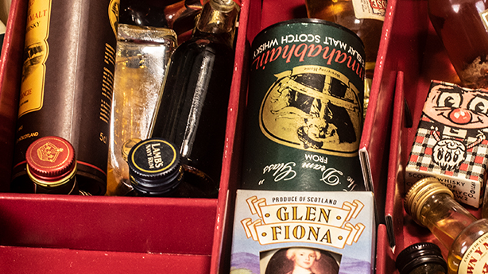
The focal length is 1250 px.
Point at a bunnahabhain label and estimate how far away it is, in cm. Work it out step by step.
Pixel: (304, 109)
Edges: (296, 191), (312, 19)
Span in the image = √((312 − 296)² + (191 − 19)²) = 173 px
Real span ≈ 8.0 cm
Depth = focal length × real span / span in the image = 1250 × 8.0 / 173 = 57.8 cm
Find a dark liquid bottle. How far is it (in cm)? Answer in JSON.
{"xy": [201, 86], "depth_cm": 61.1}
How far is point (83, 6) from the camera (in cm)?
62.2
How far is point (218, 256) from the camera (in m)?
0.539
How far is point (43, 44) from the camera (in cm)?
61.2
